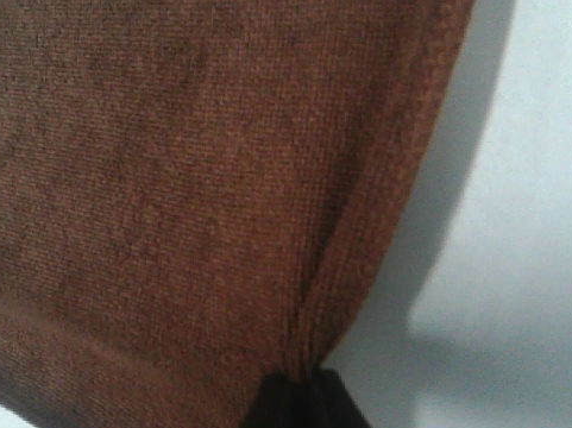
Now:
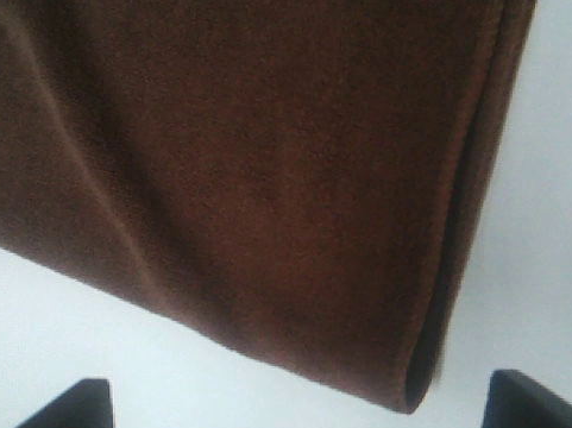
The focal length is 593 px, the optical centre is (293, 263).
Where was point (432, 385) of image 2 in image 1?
out of view
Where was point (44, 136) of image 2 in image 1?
out of view
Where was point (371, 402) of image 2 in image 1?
out of view
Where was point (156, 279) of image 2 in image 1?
out of view
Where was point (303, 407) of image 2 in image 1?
out of view
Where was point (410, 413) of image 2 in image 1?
out of view
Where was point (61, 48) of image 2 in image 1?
out of view
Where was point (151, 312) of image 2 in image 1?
out of view
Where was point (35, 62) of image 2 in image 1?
out of view
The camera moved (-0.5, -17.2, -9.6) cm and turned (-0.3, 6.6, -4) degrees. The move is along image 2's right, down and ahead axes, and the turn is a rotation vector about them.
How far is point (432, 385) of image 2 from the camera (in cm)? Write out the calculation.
Same point in image 1: out of view, so can't triangulate
Depth ≈ 18.8 cm
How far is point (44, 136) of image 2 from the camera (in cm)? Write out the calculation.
Same point in image 1: out of view, so can't triangulate
Depth ≈ 23.6 cm
